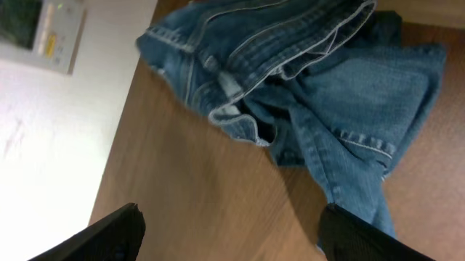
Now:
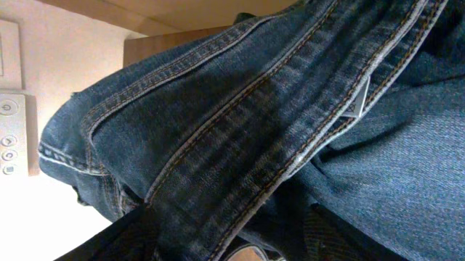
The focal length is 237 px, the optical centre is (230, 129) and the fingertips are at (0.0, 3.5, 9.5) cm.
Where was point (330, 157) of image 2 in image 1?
[307, 75]
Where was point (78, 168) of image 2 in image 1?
[178, 43]
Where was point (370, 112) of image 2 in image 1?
[331, 54]
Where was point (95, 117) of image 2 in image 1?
[214, 12]
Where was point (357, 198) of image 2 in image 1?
[316, 95]
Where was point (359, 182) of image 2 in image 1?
[318, 86]
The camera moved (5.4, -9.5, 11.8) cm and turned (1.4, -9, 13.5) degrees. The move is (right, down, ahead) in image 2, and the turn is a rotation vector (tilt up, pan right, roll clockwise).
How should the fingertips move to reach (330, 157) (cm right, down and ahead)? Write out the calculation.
In image 1: (307, 75)
Lens distortion: small
With the camera's turn undone = (307, 75) rotated by (-1.4, 9, -13.5) degrees = (334, 56)
Shift in y = 56 − 157 = -101 px
Pixels from centre = 56 − 129 = -73 px
Depth = (focal length × move down − pixels from centre × move ahead) / shift = (237 × (-9.5) − (-73) × 11.8) / (-101) = (-2251.5 − (-861.4)) / (-101) = -1390.1 / (-101) = 13.8 cm
Right of the camera = (x − centre x) × depth / focal length = (330 − 230) × 13.8 / 237 = 5.8 cm
Down from the camera = (y − centre y) × depth / focal length = (157 − 129) × 13.8 / 237 = 1.6 cm
Offset = (right, down, depth) − fingertips = (5.8, 1.6, 13.8) − (0.0, 3.5, 9.5) = (5.8, -1.9, 4.3) cm
Between the fingers? no
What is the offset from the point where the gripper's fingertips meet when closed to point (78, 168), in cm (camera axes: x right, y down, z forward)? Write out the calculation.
In image 1: (178, 43)
Lens distortion: small
With the camera's turn undone = (178, 43) rotated by (-1.4, 9, -13.5) degrees = (199, 61)
Shift in x = 199 − 78 = 121 px
Pixels from centre = 199 − 230 = -31 px
Depth = (focal length × move right − pixels from centre × move ahead) / shift = (237 × 5.4 − (-31) × 11.8) / 121 = (1279.8 − (-365.8)) / 121 = 1645.6 / 121 = 13.6 cm
Right of the camera ≈ -8.9 cm
Down from the camera ≈ 2.3 cm
Offset = (right, down, depth) − fingertips = (-8.9, 2.3, 13.6) − (0.0, 3.5, 9.5) = (-8.9, -1.2, 4.1) cm
Between the fingers? no
